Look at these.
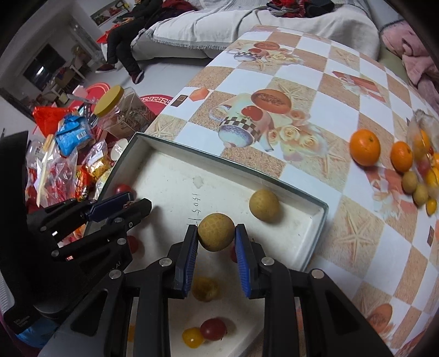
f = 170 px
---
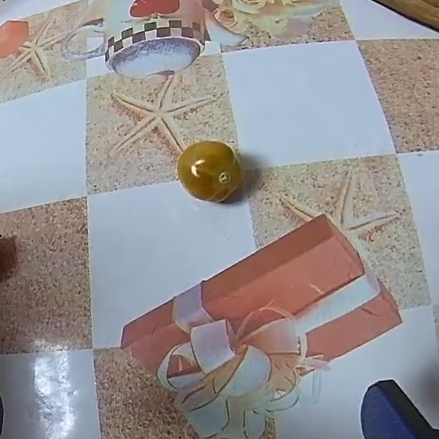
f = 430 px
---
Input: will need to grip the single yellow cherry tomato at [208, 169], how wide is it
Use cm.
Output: 2.3cm
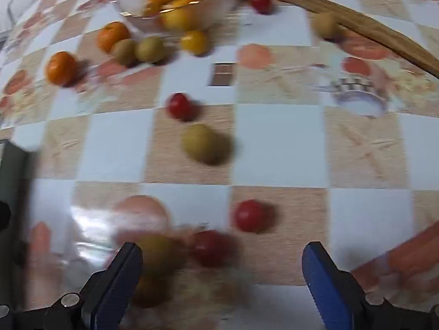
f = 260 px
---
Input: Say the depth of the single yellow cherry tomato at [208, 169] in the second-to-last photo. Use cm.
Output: 15.1cm
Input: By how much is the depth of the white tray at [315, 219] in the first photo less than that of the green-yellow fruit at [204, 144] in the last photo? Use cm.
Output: 4.7cm
